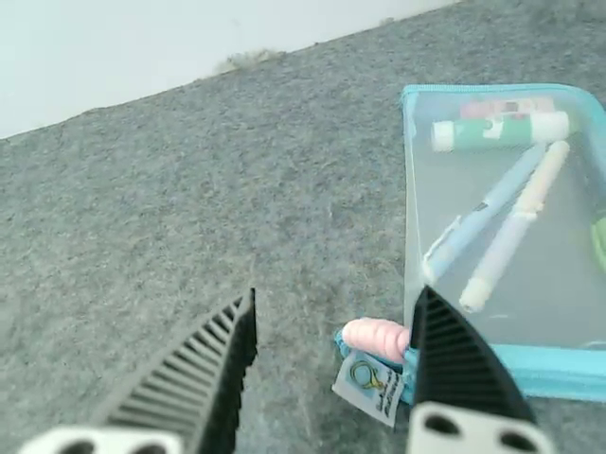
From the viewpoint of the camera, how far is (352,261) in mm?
227

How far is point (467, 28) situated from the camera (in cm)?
33.2

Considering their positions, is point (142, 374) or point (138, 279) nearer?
point (142, 374)

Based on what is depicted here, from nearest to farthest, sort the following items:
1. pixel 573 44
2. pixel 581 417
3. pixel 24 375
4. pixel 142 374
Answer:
pixel 142 374 → pixel 581 417 → pixel 24 375 → pixel 573 44

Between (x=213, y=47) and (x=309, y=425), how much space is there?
0.308m

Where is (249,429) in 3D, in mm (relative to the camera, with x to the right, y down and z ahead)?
(-23, 88, 188)

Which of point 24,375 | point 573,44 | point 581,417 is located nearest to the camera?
point 581,417

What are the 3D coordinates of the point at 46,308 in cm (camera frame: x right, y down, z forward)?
(-14.7, 4.5, 24.7)

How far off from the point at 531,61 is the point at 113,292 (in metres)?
0.310

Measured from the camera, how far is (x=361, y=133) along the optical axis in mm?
283

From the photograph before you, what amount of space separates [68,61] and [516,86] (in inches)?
13.07

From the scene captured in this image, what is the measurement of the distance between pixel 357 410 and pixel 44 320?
7.12 inches

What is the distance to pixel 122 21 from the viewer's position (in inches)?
12.97

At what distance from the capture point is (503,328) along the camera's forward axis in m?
0.194

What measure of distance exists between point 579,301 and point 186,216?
21.6cm

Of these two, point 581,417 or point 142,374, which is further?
point 581,417

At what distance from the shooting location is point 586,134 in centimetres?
24.6

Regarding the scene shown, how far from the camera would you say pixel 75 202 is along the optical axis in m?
0.295

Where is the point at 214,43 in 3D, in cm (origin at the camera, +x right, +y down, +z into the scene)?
(-7.4, -15.7, 36.0)

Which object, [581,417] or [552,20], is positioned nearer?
[581,417]

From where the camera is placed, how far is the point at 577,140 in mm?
247

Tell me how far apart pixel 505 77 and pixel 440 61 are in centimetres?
4.7

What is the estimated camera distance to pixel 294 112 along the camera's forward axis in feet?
1.016
